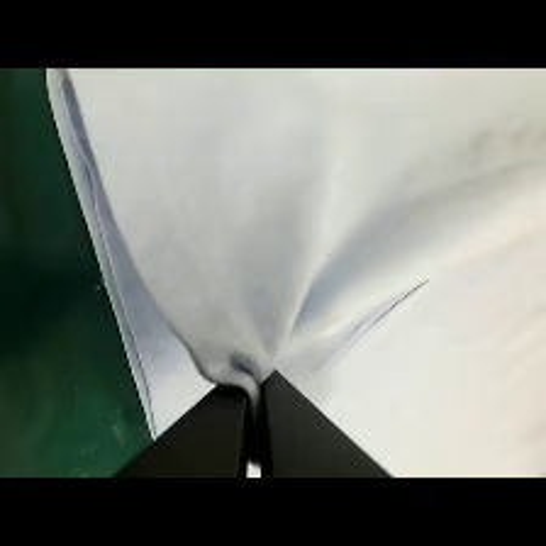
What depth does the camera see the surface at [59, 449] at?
19.8 cm
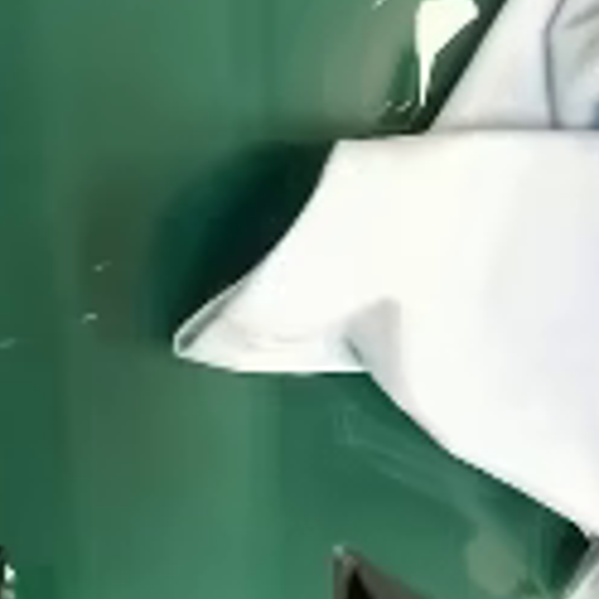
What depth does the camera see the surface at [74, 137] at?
22.3 cm
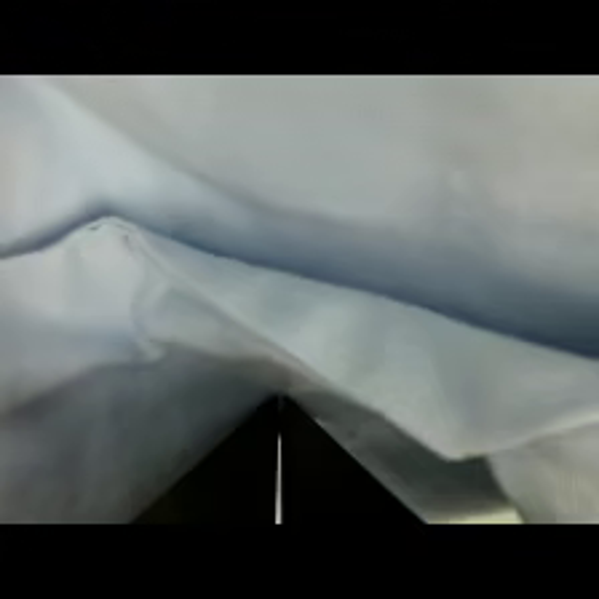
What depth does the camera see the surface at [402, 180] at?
14.5 cm
